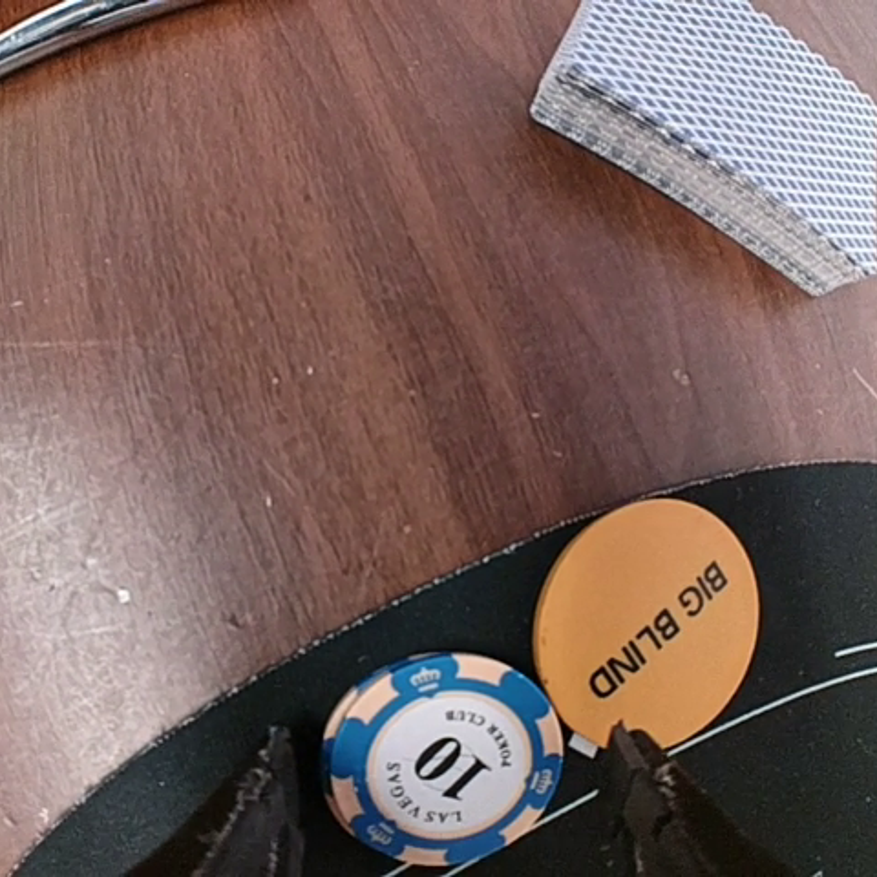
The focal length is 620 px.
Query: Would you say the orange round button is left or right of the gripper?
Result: Right
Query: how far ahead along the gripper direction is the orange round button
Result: About 2.2 cm
